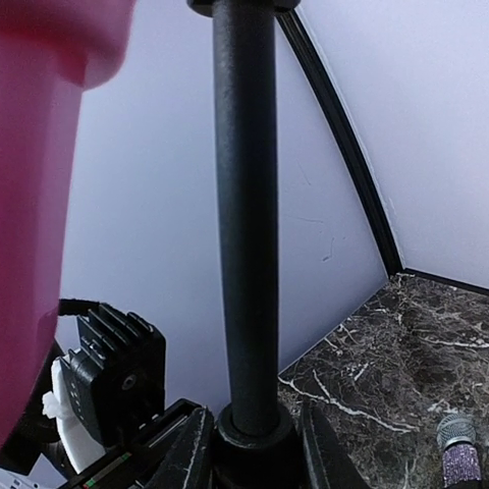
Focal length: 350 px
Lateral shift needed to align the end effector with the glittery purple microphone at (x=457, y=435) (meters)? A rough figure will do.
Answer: right 0.23 m
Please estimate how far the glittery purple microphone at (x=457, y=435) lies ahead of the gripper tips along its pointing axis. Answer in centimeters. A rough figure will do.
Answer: ~12 cm
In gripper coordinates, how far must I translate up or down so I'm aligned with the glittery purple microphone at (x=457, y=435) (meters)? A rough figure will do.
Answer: down 0.24 m
